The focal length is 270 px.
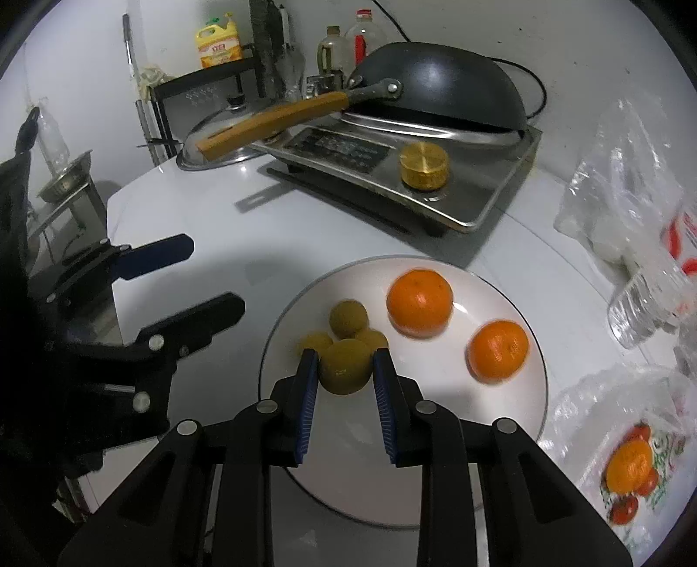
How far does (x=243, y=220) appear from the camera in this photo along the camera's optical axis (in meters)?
0.294

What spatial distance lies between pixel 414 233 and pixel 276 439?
0.236m

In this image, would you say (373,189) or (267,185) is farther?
(267,185)

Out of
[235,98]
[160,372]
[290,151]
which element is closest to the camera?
[160,372]

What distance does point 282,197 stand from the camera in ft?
1.048

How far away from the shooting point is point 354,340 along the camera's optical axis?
121 millimetres

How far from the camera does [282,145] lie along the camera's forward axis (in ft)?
0.919

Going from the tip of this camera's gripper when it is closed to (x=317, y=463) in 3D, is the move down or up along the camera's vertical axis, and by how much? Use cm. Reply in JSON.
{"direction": "down", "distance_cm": 6.1}

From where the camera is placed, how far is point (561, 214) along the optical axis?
26.5 cm

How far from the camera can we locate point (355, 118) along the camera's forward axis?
0.887 ft

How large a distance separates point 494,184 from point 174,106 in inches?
41.23

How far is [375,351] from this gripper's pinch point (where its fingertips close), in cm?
1.9

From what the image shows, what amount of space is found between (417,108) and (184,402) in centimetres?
37.4

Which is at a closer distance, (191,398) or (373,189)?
(191,398)

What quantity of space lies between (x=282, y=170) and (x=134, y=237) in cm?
24.9

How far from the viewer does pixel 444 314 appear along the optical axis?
0.157 metres

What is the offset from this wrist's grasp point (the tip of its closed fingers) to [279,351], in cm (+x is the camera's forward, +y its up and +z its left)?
(2.6, -0.4, 4.0)

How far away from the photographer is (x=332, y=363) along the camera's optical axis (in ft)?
0.364

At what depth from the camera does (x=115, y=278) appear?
121mm

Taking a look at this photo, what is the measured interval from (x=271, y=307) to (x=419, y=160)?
0.534 ft

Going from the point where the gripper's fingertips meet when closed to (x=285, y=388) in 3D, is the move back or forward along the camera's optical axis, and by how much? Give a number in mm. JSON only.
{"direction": "back", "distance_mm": 37}

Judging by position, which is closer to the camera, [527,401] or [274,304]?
[527,401]

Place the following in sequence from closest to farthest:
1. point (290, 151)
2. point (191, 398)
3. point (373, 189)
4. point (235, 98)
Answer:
point (191, 398) < point (373, 189) < point (290, 151) < point (235, 98)

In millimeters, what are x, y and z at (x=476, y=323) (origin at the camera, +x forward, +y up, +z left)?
(175, -28, -95)

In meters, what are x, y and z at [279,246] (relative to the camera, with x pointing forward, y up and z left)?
(0.259, 0.038, 0.065)

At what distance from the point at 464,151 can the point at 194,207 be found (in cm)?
35.1

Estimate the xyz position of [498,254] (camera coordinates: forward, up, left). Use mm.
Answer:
(241, 31, -158)
